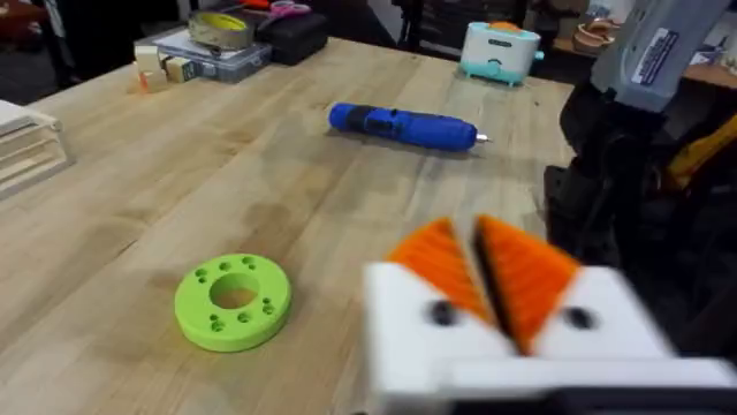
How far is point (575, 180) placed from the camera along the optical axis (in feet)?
1.460

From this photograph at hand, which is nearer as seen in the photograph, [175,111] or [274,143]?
[274,143]

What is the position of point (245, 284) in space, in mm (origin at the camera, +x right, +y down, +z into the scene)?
(-100, 60, 350)

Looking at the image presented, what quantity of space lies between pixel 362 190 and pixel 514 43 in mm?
483

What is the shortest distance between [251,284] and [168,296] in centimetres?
6.7

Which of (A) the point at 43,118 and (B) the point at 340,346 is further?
(A) the point at 43,118

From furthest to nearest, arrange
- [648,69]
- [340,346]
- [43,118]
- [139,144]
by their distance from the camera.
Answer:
[139,144] > [43,118] > [648,69] > [340,346]

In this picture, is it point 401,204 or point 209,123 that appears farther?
point 209,123

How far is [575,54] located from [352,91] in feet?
3.337

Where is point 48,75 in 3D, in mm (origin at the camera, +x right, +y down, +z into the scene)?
(-1992, -857, 2639)

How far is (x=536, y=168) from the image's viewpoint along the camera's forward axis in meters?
0.572

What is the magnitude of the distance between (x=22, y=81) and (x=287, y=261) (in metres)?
3.068

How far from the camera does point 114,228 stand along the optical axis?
401 millimetres

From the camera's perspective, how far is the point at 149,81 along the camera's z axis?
0.631 metres

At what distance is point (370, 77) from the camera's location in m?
0.778

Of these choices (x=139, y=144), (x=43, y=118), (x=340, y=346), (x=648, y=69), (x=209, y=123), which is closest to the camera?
(x=340, y=346)

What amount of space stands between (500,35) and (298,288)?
2.100 feet

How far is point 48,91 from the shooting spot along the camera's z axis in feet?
8.080

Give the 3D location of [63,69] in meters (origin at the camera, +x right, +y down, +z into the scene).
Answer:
(-1.729, -0.814, 2.404)

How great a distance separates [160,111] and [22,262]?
0.303 metres

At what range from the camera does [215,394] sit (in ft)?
0.933

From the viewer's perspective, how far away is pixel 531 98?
77.8 cm

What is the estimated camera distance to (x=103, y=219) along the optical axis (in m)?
0.410
